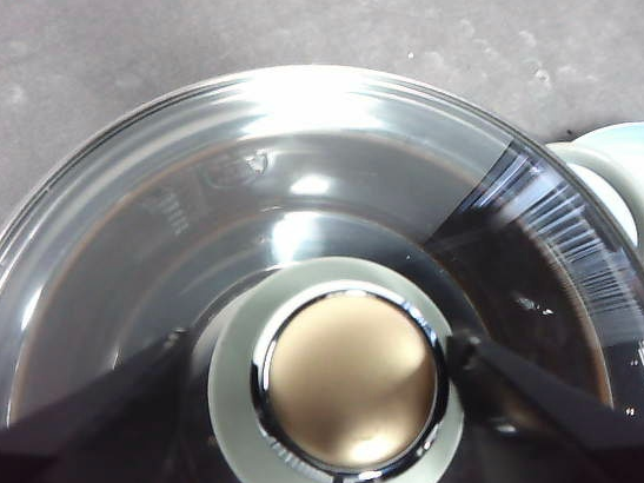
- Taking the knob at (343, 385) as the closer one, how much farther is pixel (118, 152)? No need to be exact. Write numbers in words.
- sixty-four millimetres
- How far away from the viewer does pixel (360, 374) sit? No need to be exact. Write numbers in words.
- one hundred eighteen millimetres
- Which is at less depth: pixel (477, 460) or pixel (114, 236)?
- pixel (477, 460)
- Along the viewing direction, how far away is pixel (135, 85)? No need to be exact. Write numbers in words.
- three hundred fifty-six millimetres
